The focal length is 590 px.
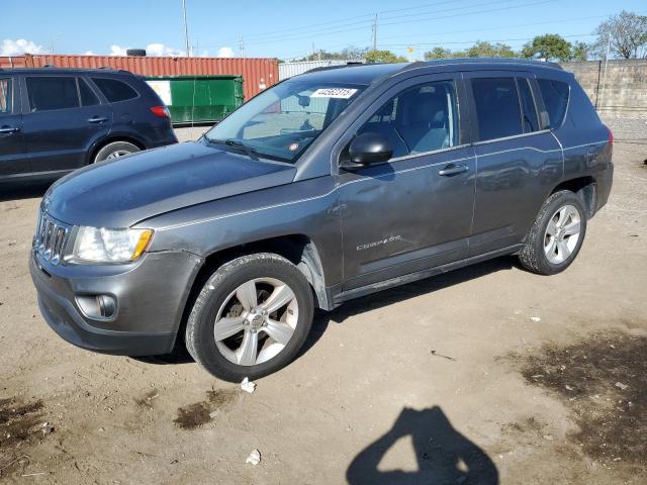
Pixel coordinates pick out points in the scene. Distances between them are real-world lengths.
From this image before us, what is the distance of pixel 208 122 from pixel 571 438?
21.5 m

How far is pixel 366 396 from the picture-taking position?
3.49 meters

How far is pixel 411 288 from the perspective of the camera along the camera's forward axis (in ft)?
16.8

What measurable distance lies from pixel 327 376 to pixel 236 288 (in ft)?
2.79

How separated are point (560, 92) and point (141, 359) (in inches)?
163

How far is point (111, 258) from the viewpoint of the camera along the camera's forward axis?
124 inches

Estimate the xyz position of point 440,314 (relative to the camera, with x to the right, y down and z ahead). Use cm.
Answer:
(91, 57, 460)

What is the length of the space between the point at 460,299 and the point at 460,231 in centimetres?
76

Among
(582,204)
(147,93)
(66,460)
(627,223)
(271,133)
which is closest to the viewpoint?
(66,460)

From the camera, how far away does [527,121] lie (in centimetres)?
483

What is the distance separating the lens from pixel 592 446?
119 inches

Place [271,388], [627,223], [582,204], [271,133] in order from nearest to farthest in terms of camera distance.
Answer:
[271,388] → [271,133] → [582,204] → [627,223]

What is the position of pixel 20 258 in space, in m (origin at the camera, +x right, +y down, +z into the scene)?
(-3.05, 0.16, 5.92)

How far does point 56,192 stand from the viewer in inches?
149

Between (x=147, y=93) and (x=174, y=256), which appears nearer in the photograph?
(x=174, y=256)

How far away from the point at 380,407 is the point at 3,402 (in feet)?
7.20

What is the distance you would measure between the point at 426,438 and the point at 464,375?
739 millimetres

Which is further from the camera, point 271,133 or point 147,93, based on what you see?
point 147,93

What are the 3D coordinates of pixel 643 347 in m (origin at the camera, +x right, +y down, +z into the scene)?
(2.24, 0.73, 4.12)

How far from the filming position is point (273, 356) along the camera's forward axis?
368cm

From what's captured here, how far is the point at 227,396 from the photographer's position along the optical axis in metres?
3.50

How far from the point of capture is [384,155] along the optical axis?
3.62 meters

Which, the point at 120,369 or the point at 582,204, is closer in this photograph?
the point at 120,369
